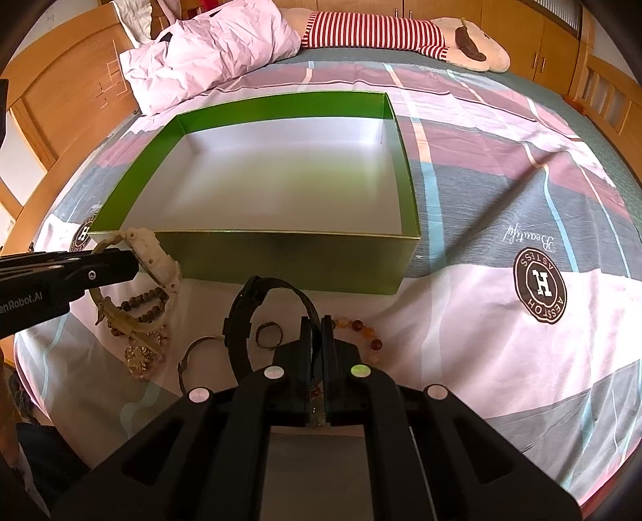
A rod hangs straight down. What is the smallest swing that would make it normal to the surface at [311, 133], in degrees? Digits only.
87
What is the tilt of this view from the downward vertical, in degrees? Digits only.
31
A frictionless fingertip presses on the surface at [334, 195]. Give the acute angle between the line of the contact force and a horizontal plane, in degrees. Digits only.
89
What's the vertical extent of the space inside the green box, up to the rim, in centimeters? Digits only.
7.0
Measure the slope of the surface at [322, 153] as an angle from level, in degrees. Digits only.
0
